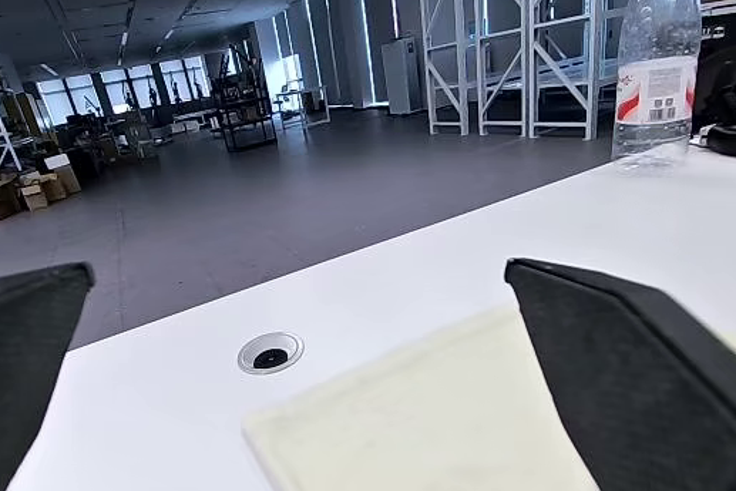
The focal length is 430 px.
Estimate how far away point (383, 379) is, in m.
0.35
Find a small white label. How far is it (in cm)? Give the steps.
Pixel: (655, 90)
Edges: (656, 60), (656, 123)
Size in pixels = 123 - 60 = 63 px
Real size ≈ 8.9 cm
Distance from the camera = focal length * real size / size in pixels = 430 * 8.9 / 63 = 60.7 cm
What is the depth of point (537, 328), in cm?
8.7
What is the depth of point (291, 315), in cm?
48.5
